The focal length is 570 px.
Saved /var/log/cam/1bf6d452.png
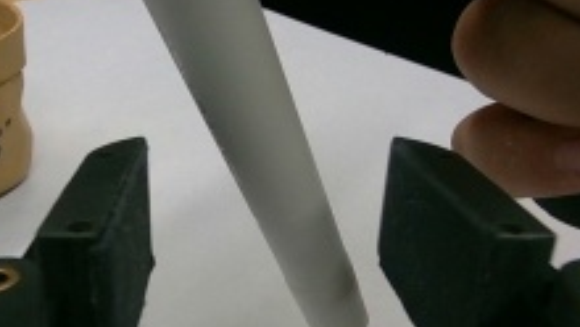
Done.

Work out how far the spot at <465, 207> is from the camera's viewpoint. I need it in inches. Roughly 3.4 inches.
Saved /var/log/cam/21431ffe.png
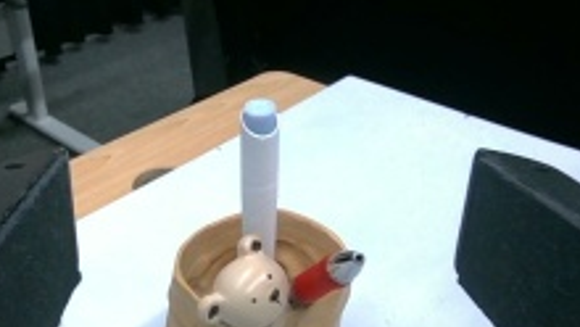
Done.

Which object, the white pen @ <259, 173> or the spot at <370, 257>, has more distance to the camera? The spot at <370, 257>.
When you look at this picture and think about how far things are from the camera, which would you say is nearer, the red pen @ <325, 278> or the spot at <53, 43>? The red pen @ <325, 278>.
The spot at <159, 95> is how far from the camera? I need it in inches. Roughly 80.6 inches.
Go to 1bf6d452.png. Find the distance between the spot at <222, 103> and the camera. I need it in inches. Roughly 3.5 inches.
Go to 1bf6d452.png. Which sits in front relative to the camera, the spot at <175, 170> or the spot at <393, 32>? The spot at <175, 170>.
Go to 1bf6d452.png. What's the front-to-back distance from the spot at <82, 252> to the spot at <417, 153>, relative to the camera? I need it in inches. Roughly 1.2 inches.
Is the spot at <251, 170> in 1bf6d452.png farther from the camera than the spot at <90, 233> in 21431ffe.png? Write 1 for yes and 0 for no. 0
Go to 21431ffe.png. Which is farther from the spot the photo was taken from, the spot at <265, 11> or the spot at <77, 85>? The spot at <77, 85>.
